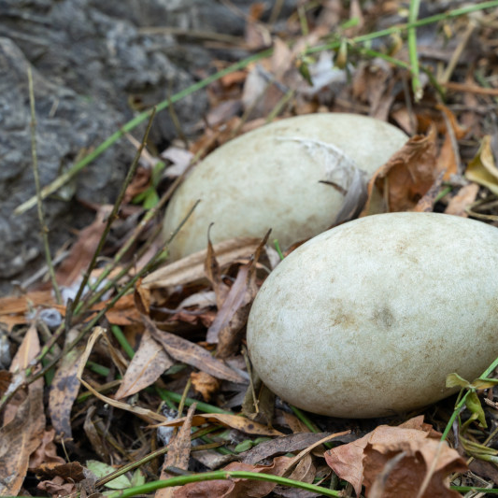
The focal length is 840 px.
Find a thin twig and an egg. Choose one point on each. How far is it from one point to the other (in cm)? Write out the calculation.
Thin twig: pixel (37, 191), depth ≈ 33.1 cm
Egg: pixel (387, 313), depth ≈ 27.1 cm
Difference across the image ≈ 14.1 cm
Depth difference = 33.1 − 27.1 = 6.0 cm
Total distance = √(difference across the image² + depth difference²) = √(14.1² + 6.0²) = 15.3 cm
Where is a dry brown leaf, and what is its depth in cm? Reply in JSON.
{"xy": [406, 470], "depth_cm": 24.2}
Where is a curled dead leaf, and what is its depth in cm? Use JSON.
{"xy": [404, 177], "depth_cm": 34.3}
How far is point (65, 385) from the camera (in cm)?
31.1
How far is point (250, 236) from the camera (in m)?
0.337
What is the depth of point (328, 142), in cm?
34.1
